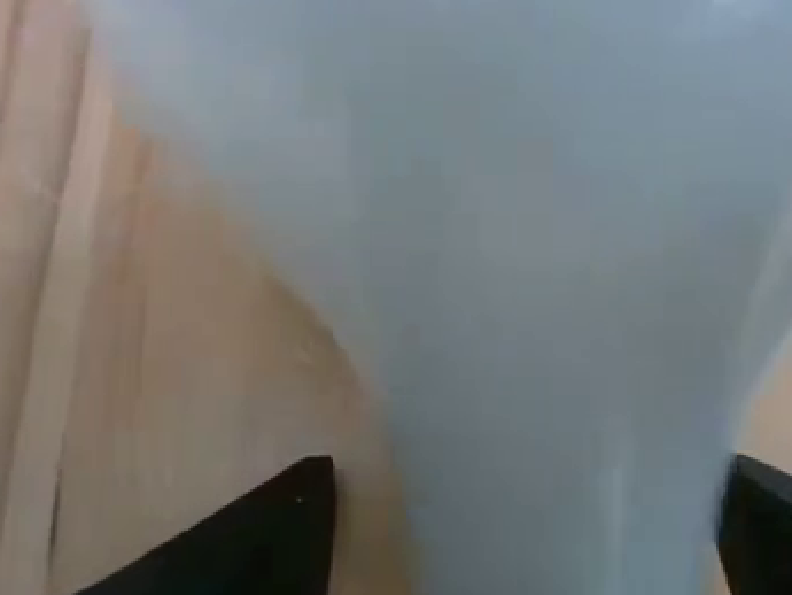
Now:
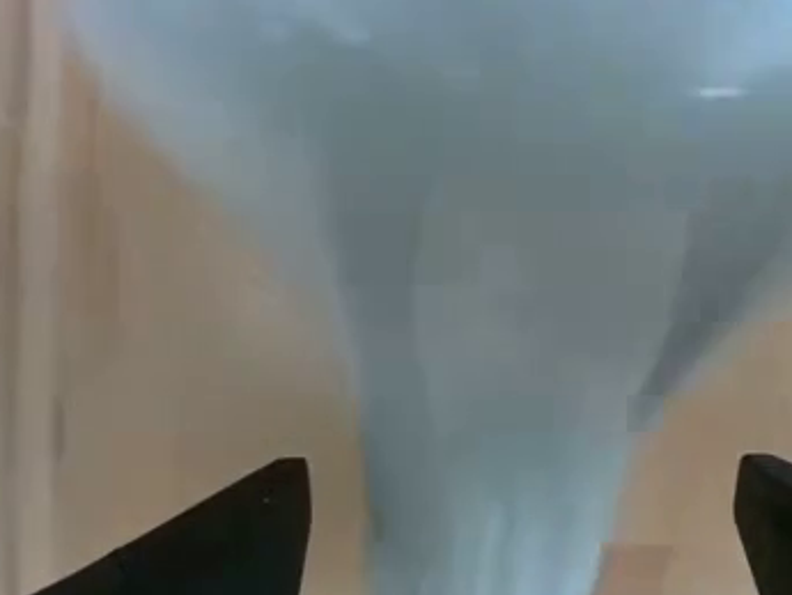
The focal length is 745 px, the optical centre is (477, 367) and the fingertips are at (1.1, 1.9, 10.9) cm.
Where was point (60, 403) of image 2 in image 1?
[62, 485]
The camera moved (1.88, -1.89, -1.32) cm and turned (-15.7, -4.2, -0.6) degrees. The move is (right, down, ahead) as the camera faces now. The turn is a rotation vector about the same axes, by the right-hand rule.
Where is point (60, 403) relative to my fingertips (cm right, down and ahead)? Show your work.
Match in image 1: (62, 485)
Lens distortion: small
Corrected for the turn = (62, 485) rotated by (15.7, 4.2, 0.6) degrees = (133, 275)
Disparity in y = 275 − 403 = -128 px
Pixels from centre = 275 − 367 = -92 px
Depth = (focal length × move down − pixels from centre × move ahead) ÷ disparity = (745 × (-1.89) − (-92) × (-1.32)) ÷ (-128) = (-1408.05 − 121.44) ÷ (-128) = -1529.49 ÷ (-128) = 11.9 cm
Right of the camera = (x − centre x) × depth ÷ focal length = (60 − 477) × 11.9 ÷ 745 = -6.7 cm
Down from the camera = (y − centre y) × depth ÷ focal length = (403 − 367) × 11.9 ÷ 745 = 0.6 cm
Offset = (right, down, depth) − fingertips = (-6.7, 0.6, 11.9) − (1.1, 1.9, 10.9) = (-7.8, -1.3, 1.0) cm
If I closed now, would that point be between the fingertips? no
